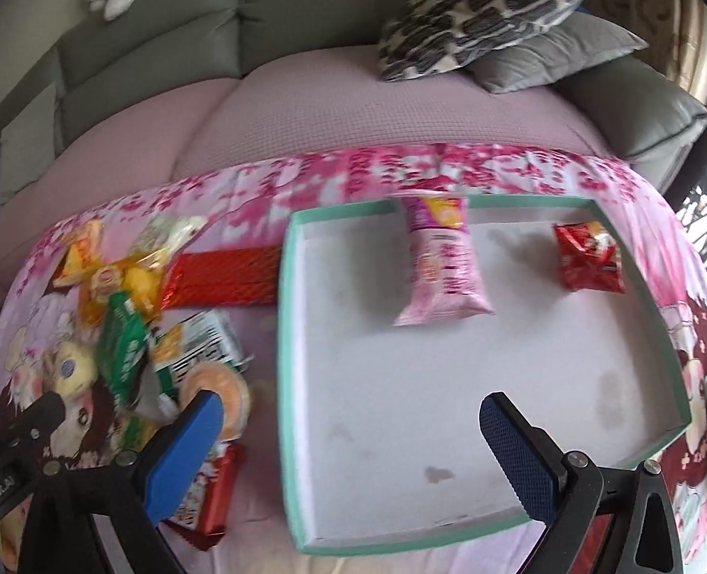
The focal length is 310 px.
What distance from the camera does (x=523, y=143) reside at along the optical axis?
0.337m

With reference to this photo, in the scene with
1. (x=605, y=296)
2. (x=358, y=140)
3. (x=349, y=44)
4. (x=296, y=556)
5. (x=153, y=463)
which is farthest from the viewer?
(x=349, y=44)

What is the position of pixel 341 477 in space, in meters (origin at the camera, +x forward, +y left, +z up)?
(0.155, 0.007, -0.110)

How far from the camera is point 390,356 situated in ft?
0.637

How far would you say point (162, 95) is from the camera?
63.5 centimetres

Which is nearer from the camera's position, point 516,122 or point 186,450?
point 186,450

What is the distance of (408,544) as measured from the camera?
0.116 meters

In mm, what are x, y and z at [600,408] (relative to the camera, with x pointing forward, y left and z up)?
(154, -176, -83)

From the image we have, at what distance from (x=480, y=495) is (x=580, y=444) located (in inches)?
3.13

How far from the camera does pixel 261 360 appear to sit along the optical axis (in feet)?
0.660

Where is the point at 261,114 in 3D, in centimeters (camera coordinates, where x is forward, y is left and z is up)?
(40.5, 13.9, 26.5)

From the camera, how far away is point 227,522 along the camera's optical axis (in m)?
0.140

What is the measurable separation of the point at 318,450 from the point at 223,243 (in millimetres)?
196

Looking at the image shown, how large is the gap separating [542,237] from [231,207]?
300mm

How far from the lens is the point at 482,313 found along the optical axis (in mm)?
191

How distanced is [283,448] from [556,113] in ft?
1.908

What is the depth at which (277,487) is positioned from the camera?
0.506 ft

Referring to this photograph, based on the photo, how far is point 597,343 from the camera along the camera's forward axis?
181mm

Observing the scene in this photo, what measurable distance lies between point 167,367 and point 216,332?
0.043 m

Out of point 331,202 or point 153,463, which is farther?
point 331,202

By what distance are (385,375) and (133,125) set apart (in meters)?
0.793

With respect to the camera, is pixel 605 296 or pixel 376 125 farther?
pixel 376 125

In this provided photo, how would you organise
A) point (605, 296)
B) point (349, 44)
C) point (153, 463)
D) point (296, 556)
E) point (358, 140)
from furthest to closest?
point (349, 44) → point (358, 140) → point (605, 296) → point (296, 556) → point (153, 463)
